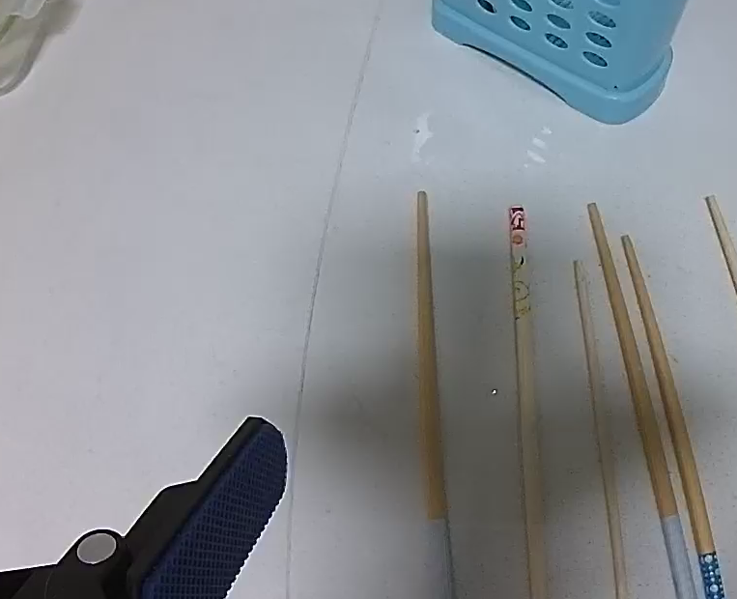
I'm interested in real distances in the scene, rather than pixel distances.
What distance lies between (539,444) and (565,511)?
3.2cm

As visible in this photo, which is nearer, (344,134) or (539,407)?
(539,407)

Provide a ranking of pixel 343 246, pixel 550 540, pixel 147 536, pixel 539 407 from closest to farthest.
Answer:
1. pixel 147 536
2. pixel 550 540
3. pixel 539 407
4. pixel 343 246

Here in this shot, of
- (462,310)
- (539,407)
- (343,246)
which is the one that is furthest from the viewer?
(343,246)

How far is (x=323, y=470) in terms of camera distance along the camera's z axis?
0.856 ft

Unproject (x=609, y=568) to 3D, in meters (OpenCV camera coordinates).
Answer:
(0.096, 0.118, 0.221)

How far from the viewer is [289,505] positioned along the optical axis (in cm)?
25.6

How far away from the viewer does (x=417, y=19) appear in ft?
1.235

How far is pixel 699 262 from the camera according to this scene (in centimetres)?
27.2

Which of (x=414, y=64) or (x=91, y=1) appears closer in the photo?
(x=414, y=64)

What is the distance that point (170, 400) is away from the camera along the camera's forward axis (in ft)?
0.939

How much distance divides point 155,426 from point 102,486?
44 mm

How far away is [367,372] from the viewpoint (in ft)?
0.908

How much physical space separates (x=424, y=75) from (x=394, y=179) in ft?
0.268

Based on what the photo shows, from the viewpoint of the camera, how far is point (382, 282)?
0.969ft

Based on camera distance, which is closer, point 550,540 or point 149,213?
point 550,540

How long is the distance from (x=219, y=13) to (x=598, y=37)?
0.287 m

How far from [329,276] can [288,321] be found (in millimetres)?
31

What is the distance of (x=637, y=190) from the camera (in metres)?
0.295

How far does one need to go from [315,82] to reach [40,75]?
0.261 meters

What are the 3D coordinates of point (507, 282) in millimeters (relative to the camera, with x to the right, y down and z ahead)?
(68, -8, 285)

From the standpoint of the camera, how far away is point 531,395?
0.849 feet

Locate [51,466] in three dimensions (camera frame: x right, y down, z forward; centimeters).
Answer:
(-17.6, 8.9, 28.1)
